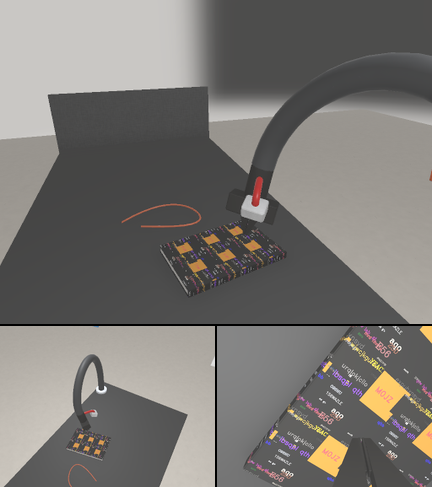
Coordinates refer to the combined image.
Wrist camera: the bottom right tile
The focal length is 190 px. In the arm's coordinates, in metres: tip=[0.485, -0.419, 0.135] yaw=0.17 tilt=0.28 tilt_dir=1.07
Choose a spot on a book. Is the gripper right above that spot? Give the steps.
Book: at (356, 403)
Where the gripper would land: (337, 404)
Offset right in the picture ≈ 0.016 m
Offset up in the picture ≈ -0.001 m
Picture right, in the arm's axes = (cos(yaw), sin(yaw)) = (cos(0.17), sin(0.17)) = (0.986, 0.169)
Picture up, in the arm's axes = (-sin(yaw), cos(yaw)) = (-0.169, 0.986)
Move = offset right × picture right + offset up × picture up = 0.016 × (0.986, 0.169) + (-0.001) × (-0.169, 0.986) = (0.016, 0.002) m
Target = tip + move = (0.485, -0.419) + (0.016, 0.002) = (0.501, -0.417) m
Distance to move = √(0.016² + 0.002²) = 0.016 m
Lined up (within 0.02 m)? 0.016 < 0.02, so yes
